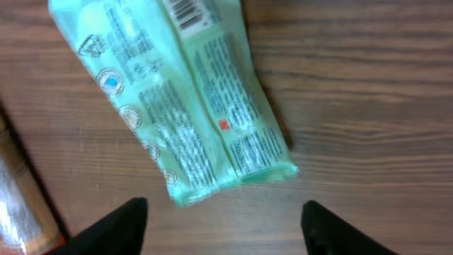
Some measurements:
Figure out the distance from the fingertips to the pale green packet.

2in

